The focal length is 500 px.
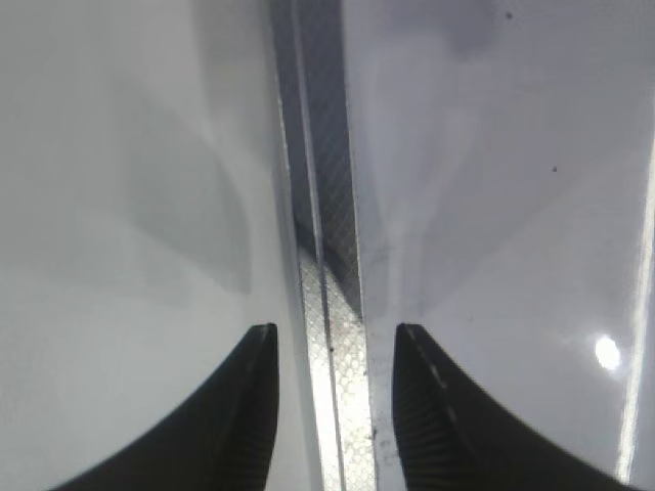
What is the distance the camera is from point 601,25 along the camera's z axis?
124 millimetres

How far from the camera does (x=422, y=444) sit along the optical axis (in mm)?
92

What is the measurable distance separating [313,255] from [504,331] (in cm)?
6.1

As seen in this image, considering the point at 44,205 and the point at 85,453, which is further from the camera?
the point at 85,453

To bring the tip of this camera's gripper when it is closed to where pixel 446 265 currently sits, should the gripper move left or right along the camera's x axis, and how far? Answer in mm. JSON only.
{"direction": "right", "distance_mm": 30}

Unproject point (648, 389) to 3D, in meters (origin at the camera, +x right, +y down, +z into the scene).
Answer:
(0.102, 0.051, 0.162)

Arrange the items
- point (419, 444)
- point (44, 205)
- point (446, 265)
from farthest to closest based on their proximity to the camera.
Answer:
point (446, 265), point (44, 205), point (419, 444)

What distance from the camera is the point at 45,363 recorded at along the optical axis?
12.7cm

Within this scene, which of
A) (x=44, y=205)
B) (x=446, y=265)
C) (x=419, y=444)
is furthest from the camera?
(x=446, y=265)

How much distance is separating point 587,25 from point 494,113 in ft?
0.098

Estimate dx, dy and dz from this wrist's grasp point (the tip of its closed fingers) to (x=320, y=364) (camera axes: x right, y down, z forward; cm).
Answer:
(-0.4, 0.6, 1.8)

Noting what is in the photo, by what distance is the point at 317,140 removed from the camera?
121 mm

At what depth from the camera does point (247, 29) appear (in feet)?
0.365

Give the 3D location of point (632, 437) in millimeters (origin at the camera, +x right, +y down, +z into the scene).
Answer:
(101, 69, 167)

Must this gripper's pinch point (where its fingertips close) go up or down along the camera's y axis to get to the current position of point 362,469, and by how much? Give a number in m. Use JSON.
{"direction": "down", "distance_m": 0.040}

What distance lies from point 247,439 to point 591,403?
125mm

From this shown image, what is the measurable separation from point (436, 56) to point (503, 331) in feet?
0.260

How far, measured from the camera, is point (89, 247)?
12.0cm

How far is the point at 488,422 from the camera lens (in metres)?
0.077

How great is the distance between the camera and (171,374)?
5.26 inches

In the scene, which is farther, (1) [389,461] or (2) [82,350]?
(1) [389,461]

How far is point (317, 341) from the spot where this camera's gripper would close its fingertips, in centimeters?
1.7

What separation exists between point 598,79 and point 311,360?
10.4cm

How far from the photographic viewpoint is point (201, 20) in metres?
0.110

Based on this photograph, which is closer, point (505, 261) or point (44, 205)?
point (44, 205)

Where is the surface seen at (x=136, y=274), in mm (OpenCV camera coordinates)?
(-47, 11, 124)

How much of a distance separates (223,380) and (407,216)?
0.209ft
